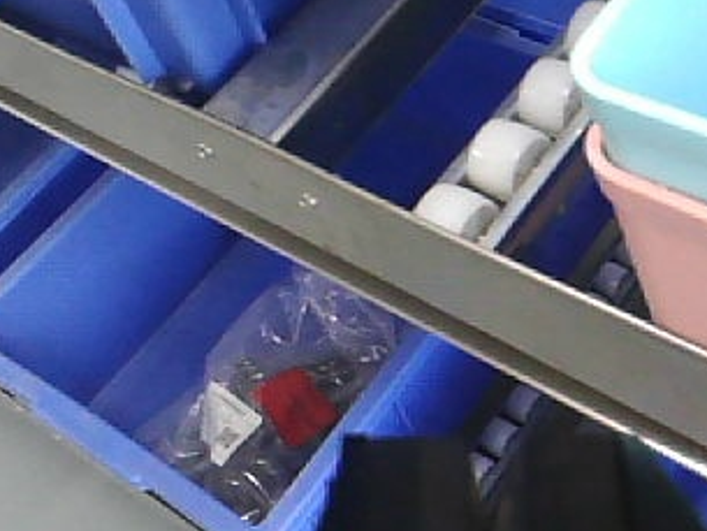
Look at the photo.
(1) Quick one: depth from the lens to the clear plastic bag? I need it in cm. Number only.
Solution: 97.4
